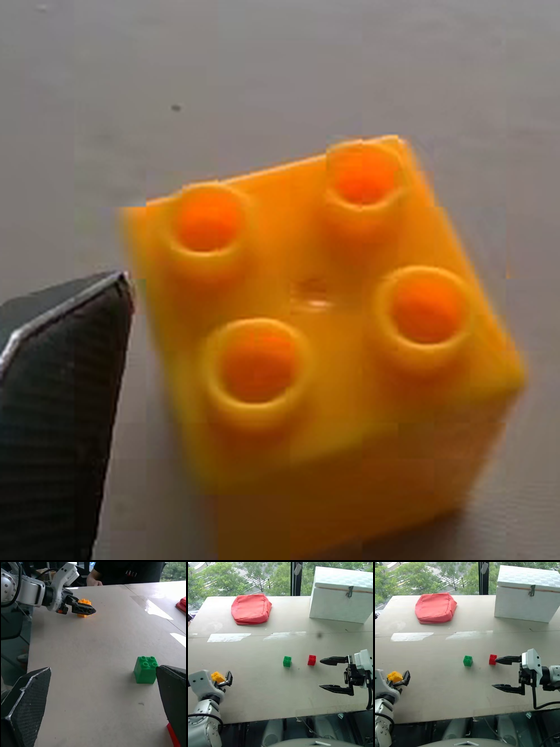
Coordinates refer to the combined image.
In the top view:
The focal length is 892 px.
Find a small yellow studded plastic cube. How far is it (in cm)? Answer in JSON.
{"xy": [325, 352], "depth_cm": 9.2}
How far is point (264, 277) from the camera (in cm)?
9.6
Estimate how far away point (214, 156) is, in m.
0.149
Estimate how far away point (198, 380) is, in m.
0.085
